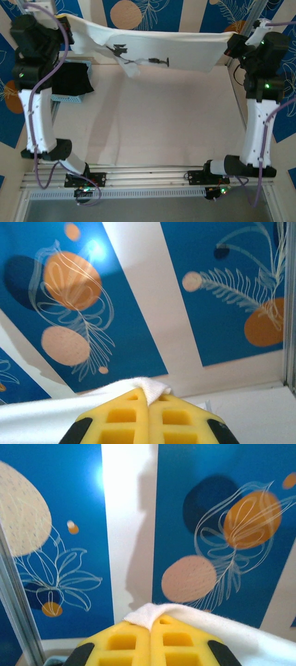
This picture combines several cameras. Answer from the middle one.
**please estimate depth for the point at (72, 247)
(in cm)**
44.6 cm

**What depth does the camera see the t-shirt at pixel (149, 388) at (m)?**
0.086 m

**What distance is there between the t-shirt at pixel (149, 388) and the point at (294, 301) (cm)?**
53.9 cm

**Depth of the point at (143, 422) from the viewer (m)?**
0.062 m

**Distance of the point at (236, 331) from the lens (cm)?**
54.1 cm

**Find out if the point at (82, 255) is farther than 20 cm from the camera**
Yes

